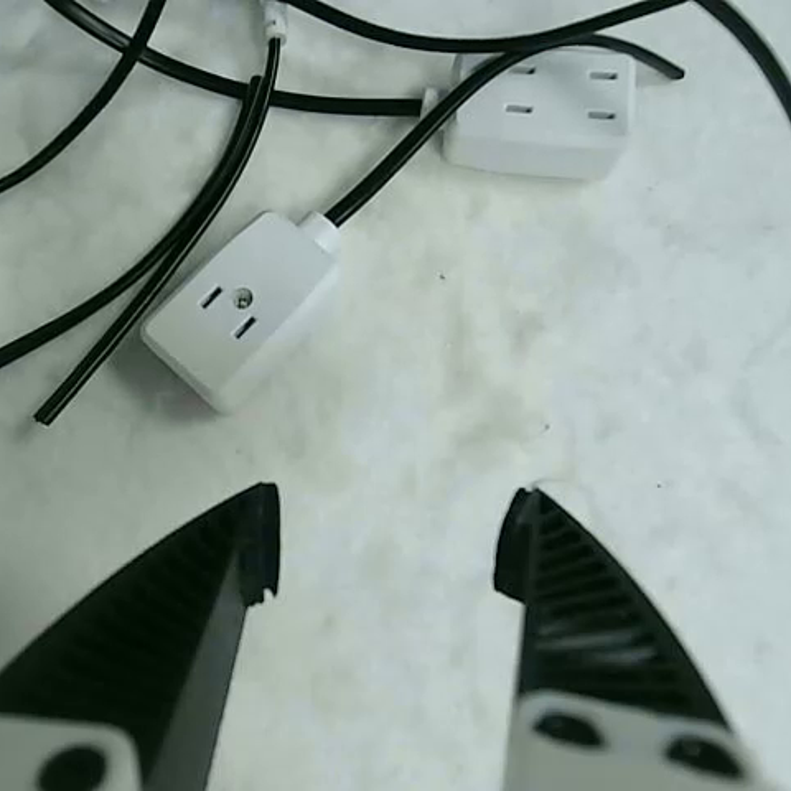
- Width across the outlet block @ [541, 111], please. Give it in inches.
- 1.7in.
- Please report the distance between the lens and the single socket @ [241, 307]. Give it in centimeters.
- 18.9cm.
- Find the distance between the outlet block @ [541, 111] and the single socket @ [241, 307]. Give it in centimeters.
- 9.6cm.
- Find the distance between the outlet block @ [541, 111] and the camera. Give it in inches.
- 7.8in.
